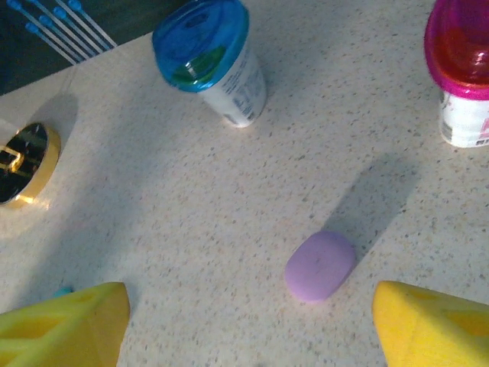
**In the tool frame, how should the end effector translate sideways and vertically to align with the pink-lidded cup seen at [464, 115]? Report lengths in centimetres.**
right by 14 cm, up by 3 cm

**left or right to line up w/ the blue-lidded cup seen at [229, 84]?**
left

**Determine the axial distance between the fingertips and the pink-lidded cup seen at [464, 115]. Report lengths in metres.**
approximately 0.12 m

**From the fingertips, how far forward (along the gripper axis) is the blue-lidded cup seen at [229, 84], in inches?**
approximately 8 in

